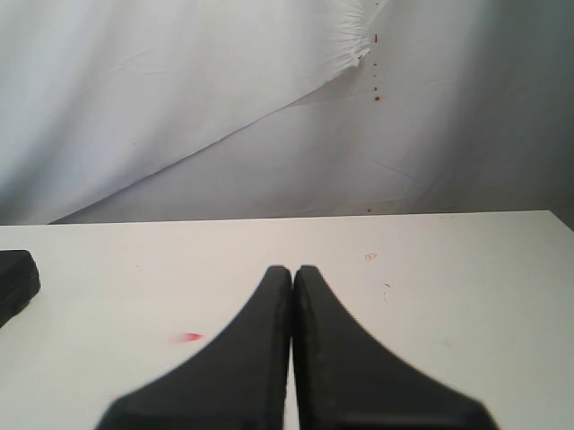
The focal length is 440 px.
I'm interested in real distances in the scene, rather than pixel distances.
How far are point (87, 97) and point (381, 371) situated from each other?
92.2cm

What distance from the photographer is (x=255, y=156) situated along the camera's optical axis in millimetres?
913

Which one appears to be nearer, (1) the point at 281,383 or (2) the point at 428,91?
(1) the point at 281,383

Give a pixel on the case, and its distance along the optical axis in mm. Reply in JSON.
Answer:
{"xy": [15, 280], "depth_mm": 480}

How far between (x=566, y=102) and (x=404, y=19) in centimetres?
34.6

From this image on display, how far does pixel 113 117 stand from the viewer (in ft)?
2.893

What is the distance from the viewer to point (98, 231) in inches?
28.04

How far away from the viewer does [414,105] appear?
0.855 meters

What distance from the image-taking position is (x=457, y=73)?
2.715 feet

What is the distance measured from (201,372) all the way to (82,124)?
36.42 inches

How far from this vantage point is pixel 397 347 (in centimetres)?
42.3

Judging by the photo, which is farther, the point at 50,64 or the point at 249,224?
the point at 50,64

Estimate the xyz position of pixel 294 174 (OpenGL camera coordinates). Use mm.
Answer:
(18, 49, -925)

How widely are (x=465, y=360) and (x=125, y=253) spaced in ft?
1.512

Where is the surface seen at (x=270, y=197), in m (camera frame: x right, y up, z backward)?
(-0.034, 0.000, -0.950)

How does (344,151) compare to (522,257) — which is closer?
(522,257)

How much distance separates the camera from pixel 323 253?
23.56 inches

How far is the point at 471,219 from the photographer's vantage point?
660mm
